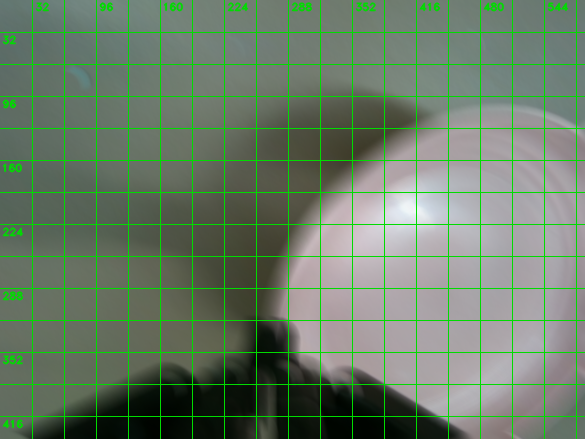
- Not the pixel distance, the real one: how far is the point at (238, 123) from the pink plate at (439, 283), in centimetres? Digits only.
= 15.1
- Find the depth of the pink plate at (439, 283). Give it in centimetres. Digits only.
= 18.6
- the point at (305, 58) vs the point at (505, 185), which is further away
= point at (305, 58)
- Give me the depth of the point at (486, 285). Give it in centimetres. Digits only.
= 18.8
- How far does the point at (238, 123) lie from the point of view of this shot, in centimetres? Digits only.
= 22.2
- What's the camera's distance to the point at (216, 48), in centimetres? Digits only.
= 20.5
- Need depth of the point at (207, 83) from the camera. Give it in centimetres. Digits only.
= 21.2
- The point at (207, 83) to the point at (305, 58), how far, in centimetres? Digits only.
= 6.0
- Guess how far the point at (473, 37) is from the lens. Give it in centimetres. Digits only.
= 20.8
